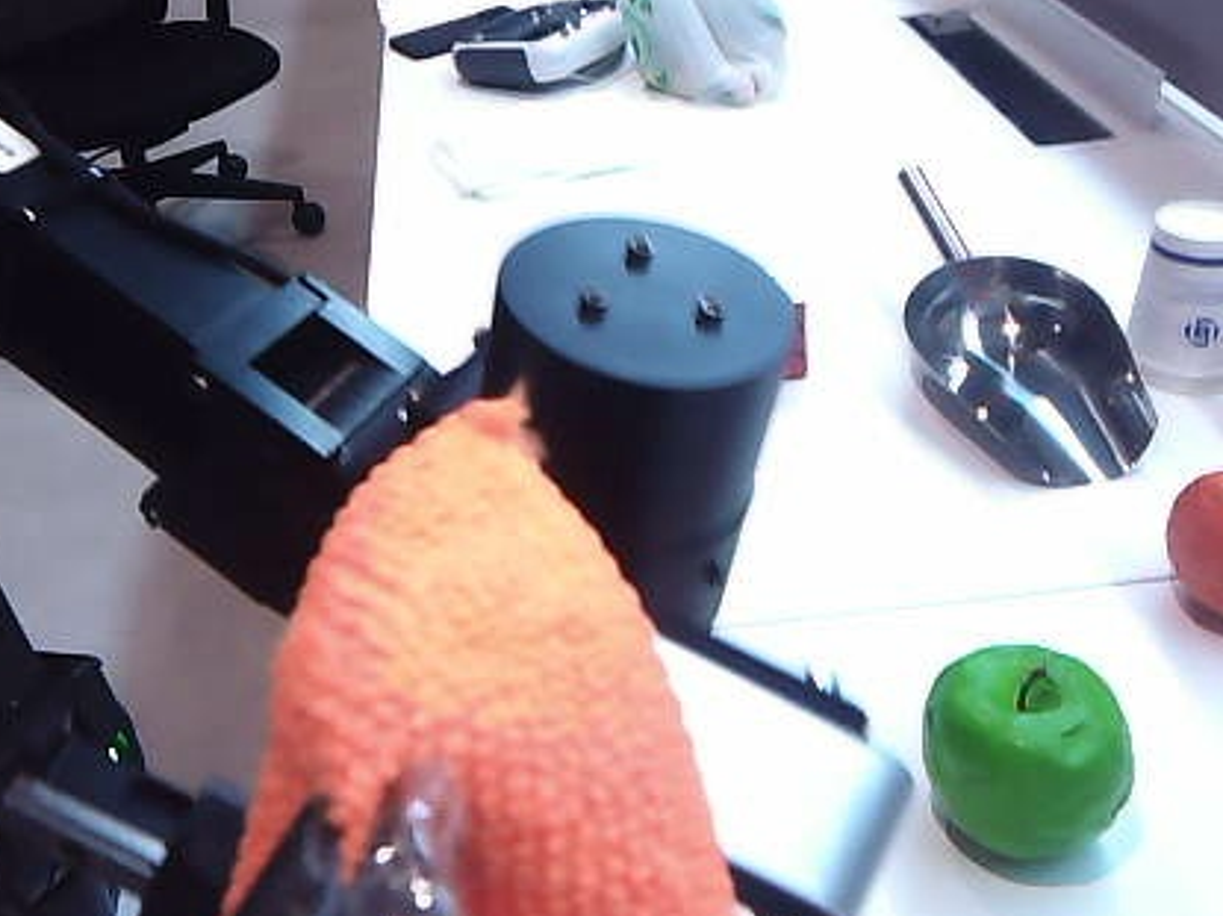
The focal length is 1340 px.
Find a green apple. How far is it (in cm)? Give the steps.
Pixel: (1024, 728)
Opposite edges: (1028, 646), (1028, 858)
Apparent span = 858 - 646 = 212 px
True span ≈ 8.1 cm
Depth = focal length · true span / apparent span = 1340 · 8.1 / 212 = 51.2 cm
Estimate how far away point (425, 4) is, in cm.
170.7
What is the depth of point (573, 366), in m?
0.254
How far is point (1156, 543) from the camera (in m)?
0.704
